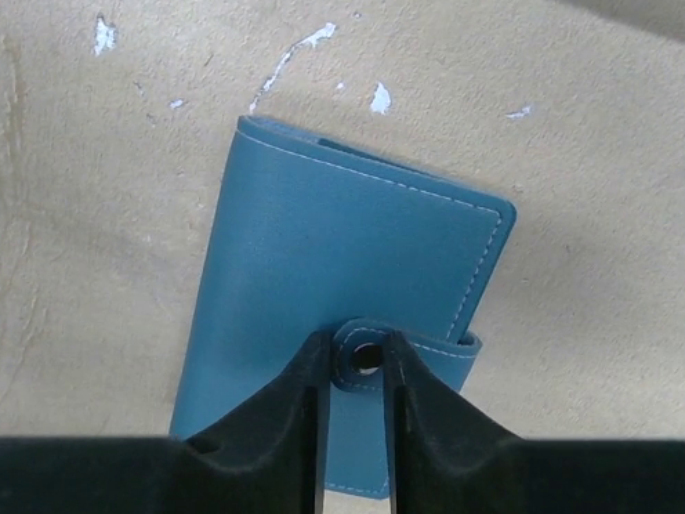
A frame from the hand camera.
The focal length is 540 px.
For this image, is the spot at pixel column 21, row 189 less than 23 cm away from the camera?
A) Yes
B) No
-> A) Yes
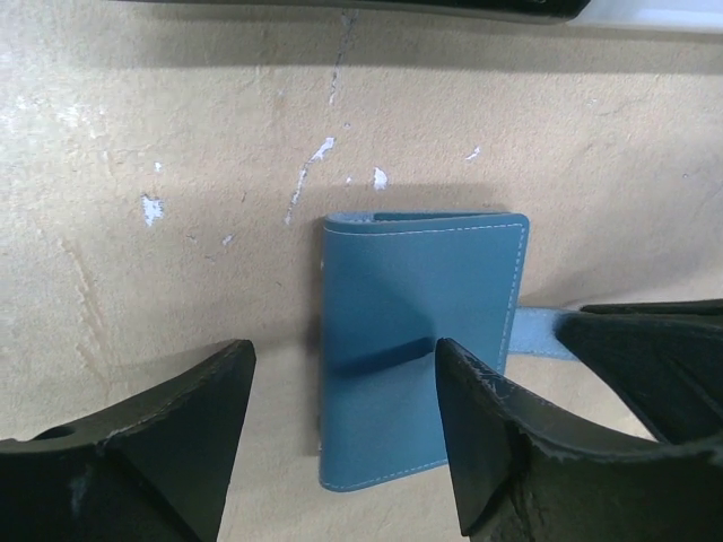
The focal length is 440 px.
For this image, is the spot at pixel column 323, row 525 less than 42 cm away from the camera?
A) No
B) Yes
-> B) Yes
